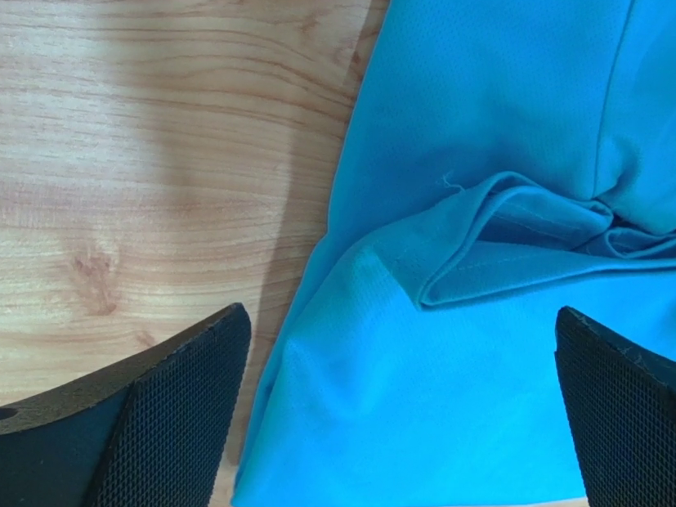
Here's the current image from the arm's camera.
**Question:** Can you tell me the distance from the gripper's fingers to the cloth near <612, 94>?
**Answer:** The separation between the fingertips and the cloth near <612, 94> measures 4.4 in.

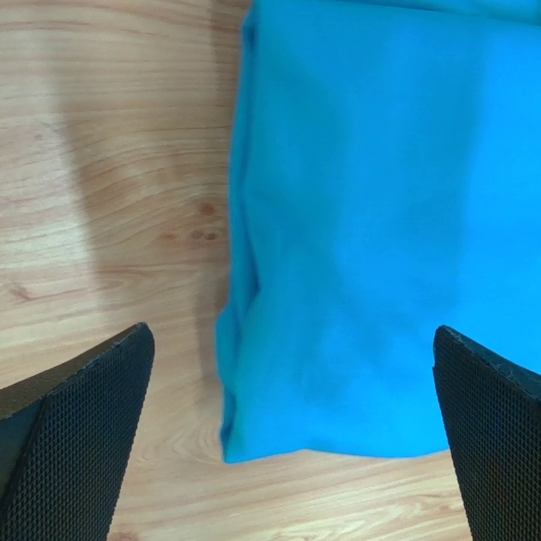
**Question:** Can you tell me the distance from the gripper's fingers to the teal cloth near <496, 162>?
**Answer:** The separation between the fingertips and the teal cloth near <496, 162> measures 4.2 in.

